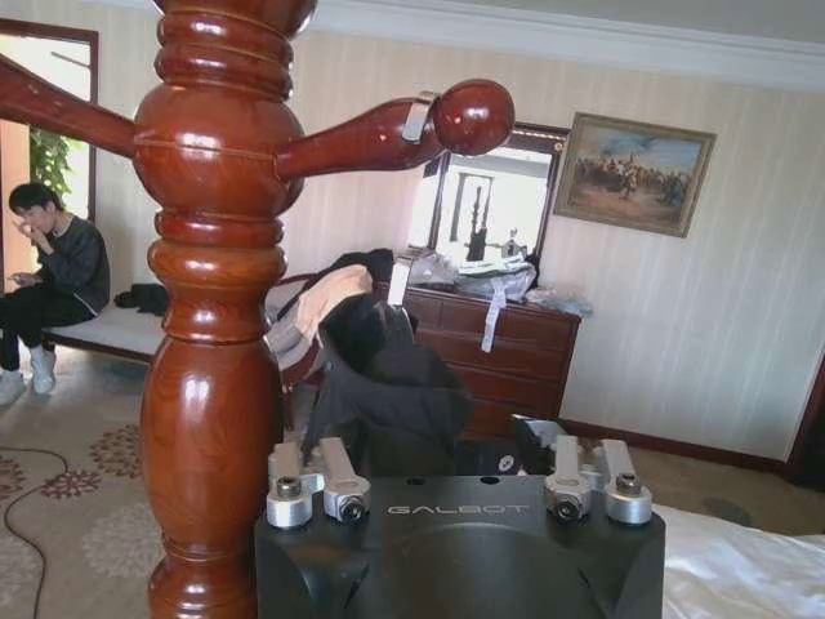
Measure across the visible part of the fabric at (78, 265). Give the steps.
Real size ≈ 38.6 cm
Endpoints: (62, 291), (99, 233)
Apparent size = √((99 − 62)² + (291 − 233)²) = 69 px
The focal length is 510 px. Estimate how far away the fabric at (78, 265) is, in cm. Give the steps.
Depth = focal length × real size / apparent size = 510 × 38.6 / 69 = 285.3 cm
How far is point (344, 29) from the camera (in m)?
3.143
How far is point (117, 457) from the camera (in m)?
2.353
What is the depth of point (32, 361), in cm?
280.0
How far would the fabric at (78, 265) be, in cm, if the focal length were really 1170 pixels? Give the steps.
Depth = focal length × real size / apparent size = 1170 × 38.6 / 69 = 654.5 cm
